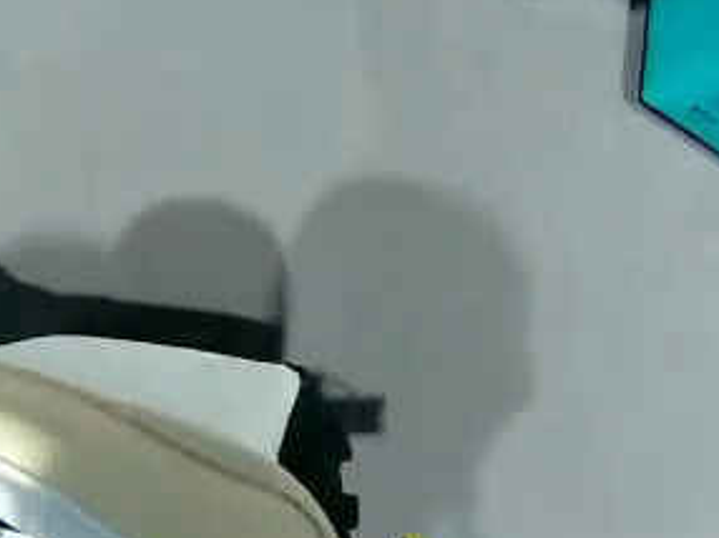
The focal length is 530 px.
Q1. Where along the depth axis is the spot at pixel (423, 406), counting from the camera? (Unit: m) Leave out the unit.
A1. 0.223

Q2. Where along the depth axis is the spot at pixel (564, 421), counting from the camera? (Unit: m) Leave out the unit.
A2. 0.234

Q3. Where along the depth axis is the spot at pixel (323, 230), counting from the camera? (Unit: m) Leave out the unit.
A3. 0.218

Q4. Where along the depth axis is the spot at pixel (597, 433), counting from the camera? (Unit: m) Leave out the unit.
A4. 0.238

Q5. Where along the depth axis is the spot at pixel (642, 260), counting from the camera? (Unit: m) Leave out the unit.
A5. 0.244

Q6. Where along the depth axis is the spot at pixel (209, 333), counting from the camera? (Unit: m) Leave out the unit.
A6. 0.209

